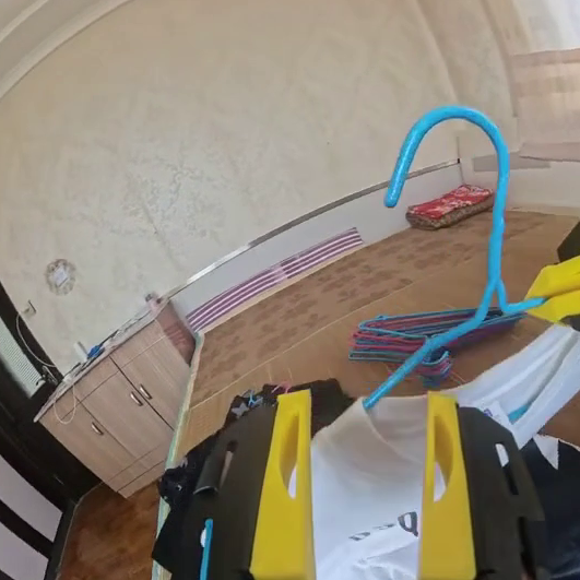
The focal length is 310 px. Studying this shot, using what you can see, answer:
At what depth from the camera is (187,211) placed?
218.0 centimetres

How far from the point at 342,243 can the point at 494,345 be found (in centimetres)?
171.4

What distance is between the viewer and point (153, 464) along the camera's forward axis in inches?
77.48

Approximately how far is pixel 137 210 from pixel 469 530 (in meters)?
2.45

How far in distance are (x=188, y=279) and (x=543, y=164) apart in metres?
2.50

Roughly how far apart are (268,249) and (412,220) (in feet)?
3.60

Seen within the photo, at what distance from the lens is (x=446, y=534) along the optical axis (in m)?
0.05

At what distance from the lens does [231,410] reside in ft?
3.33

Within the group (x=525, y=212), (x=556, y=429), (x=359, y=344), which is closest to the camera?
(x=556, y=429)

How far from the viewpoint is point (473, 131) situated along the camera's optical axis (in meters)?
2.11

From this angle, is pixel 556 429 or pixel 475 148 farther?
pixel 475 148

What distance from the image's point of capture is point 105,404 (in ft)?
6.06

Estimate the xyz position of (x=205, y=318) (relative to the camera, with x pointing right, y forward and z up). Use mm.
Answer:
(-617, 2283, -183)

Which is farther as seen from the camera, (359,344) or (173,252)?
(173,252)

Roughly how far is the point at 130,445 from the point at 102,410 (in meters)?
0.33

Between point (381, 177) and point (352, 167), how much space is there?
0.24 meters

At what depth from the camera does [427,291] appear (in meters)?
1.19

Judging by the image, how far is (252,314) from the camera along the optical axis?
2.10 metres

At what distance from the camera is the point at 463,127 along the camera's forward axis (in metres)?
2.22

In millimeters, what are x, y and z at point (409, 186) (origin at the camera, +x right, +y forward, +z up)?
(869, 2307, 855)

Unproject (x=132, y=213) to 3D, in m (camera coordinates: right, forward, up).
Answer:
(-1.114, 2.127, 0.586)

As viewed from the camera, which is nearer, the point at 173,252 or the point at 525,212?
the point at 525,212

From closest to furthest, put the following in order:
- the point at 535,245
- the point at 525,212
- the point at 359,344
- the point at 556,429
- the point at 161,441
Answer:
the point at 556,429
the point at 359,344
the point at 535,245
the point at 525,212
the point at 161,441
